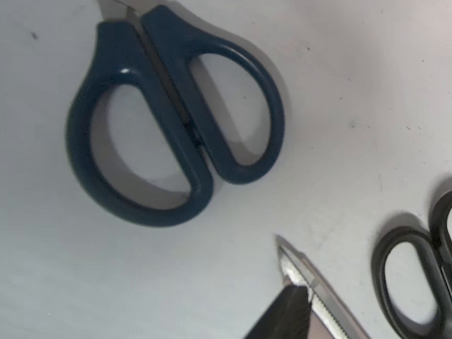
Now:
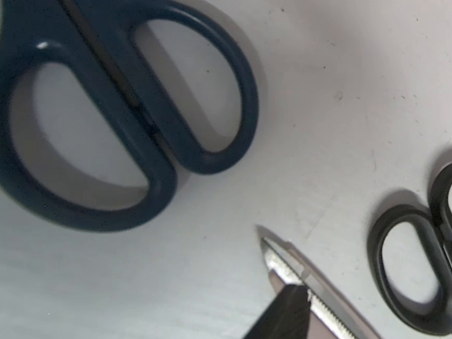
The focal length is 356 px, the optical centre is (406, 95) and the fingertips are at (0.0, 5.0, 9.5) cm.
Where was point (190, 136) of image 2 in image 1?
[227, 150]
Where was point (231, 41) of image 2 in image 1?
[266, 74]
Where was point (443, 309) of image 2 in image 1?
[441, 331]
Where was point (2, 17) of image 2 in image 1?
[95, 48]
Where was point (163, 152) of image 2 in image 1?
[205, 163]
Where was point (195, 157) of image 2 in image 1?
[230, 168]
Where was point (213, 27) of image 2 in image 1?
[253, 62]
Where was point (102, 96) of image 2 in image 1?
[163, 113]
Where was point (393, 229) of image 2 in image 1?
[395, 248]
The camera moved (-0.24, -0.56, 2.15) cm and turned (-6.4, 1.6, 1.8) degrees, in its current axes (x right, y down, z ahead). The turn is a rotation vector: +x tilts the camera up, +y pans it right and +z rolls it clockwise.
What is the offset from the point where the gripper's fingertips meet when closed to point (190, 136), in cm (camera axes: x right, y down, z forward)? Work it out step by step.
In image 1: (227, 150)
Lens distortion: small
With the camera's turn undone = (227, 150) rotated by (6.4, -1.6, -1.8) degrees = (218, 116)
Parallax in x = 218 - 190 = 28 px
Pixels from centre = 218 - 406 = -188 px
Depth = (focal length * move right - pixels from centre * move ahead) / parallax = (356 * (-0.24) - (-188) * 2.15) / 28 = (-85.44 - (-404.2)) / 28 = 318.76 / 28 = 11.4 cm
Right of the camera = (x - centre x) * depth / focal length = (190 - 406) * 11.4 / 356 = -6.9 cm
Down from the camera = (y - centre y) * depth / focal length = (136 - 95) * 11.4 / 356 = 1.3 cm
Offset = (right, down, depth) - fingertips = (-6.9, 1.3, 11.4) - (0.0, 5.0, 9.5) = (-6.9, -3.7, 1.9) cm
Between the fingers? no
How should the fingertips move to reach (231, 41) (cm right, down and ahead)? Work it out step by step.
In image 1: (266, 74)
Lens distortion: small, but non-square pixels can throw off triangulation
Depth by eye ≈ 12.2 cm
Right of the camera ≈ -6.0 cm
Down from the camera ≈ -1.7 cm
Offset = (right, down, depth) - fingertips = (-6.0, -1.7, 12.2) - (0.0, 5.0, 9.5) = (-6.0, -6.7, 2.7) cm
Between the fingers? no
